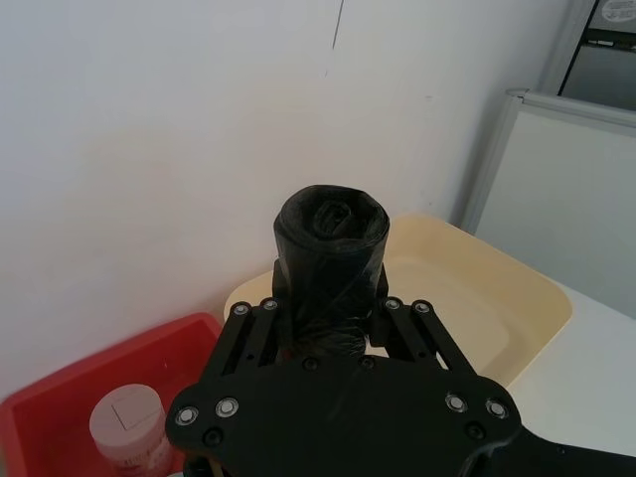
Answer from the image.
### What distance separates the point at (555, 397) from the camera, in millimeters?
455 millimeters

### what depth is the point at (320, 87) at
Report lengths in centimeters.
39.9 centimeters

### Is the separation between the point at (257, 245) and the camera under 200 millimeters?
no

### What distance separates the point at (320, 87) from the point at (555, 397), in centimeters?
44.3 centimeters

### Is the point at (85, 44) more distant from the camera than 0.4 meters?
no

